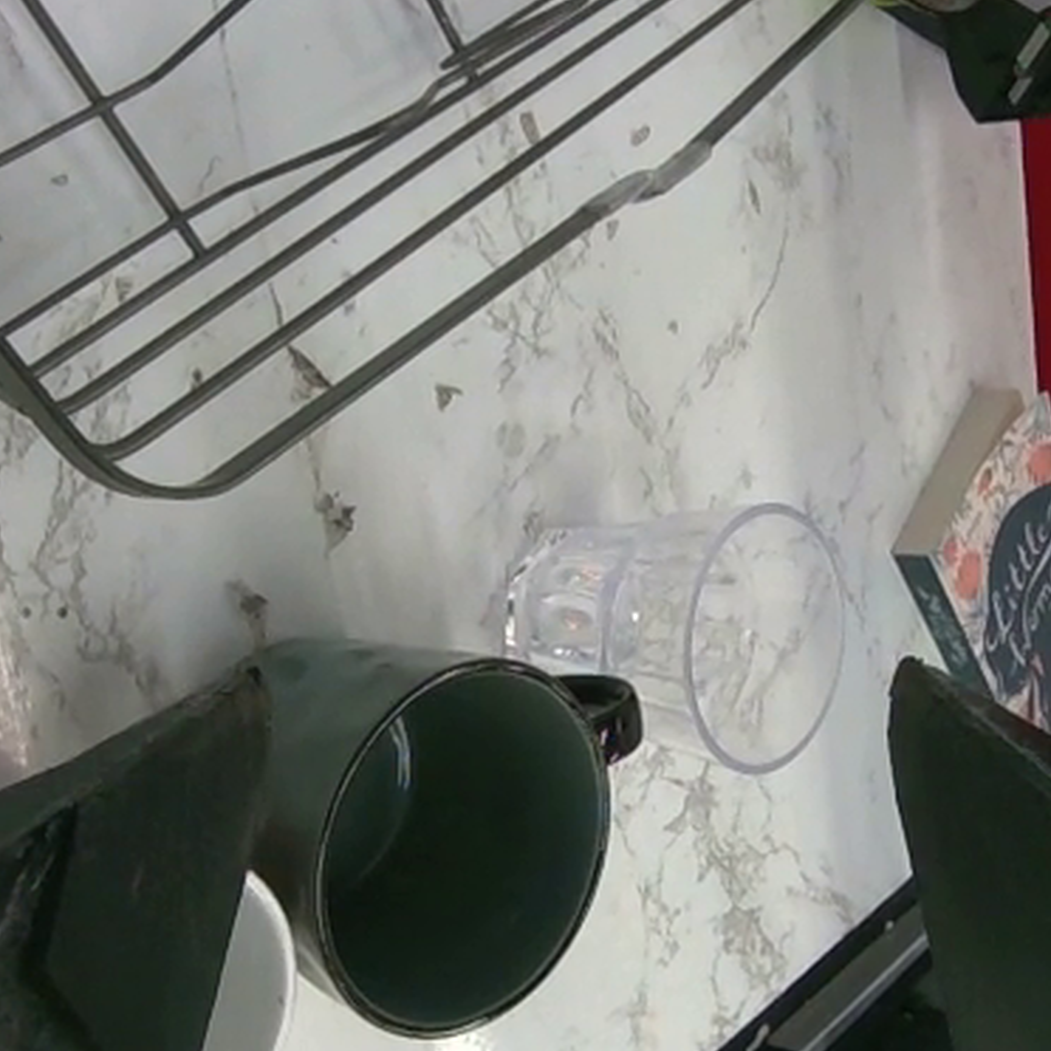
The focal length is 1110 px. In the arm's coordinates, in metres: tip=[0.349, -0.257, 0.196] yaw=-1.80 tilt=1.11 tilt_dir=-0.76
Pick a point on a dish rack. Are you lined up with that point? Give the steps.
Dish rack: at (66, 343)
Where the gripper would land if lowered vertically: (68, 636)
Error right in the picture ≈ -0.007 m
Error up in the picture ≈ 0.071 m
Picture right, in the arm's axes = (cos(yaw), sin(yaw)) = (cos(-1.80), sin(-1.80)) = (-0.227, -0.974)
Picture up, in the arm's axes = (-sin(yaw), cos(yaw)) = (0.974, -0.227)
Move = error right × picture right + error up × picture up = -0.007 × (-0.227, -0.974) + 0.071 × (0.974, -0.227) = (0.071, -0.009) m
Target = tip + move = (0.349, -0.257) + (0.071, -0.009) = (0.420, -0.266) m
Length of the move = √(0.071² + (-0.009)²) = 0.072 m
Lined up (within 0.02 m)? 0.072 ≥ 0.02, so no
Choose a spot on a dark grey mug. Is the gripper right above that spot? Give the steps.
Dark grey mug: at (436, 834)
Where the gripper would land if lowered vertically: (68, 636)
Error right in the picture ≈ 0.099 m
Error up in the picture ≈ -0.063 m
Picture right, in the arm's axes = (cos(yaw), sin(yaw)) = (cos(-1.80), sin(-1.80)) = (-0.227, -0.974)
Picture up, in the arm's axes = (-sin(yaw), cos(yaw)) = (0.974, -0.227)
Move = error right × picture right + error up × picture up = 0.099 × (-0.227, -0.974) + (-0.063) × (0.974, -0.227) = (-0.084, -0.082) m
Target = tip + move = (0.349, -0.257) + (-0.084, -0.082) = (0.265, -0.339) m
Length of the move = √((-0.084)² + (-0.082)²) = 0.117 m
Lined up (within 0.02 m)? 0.117 ≥ 0.02, so no
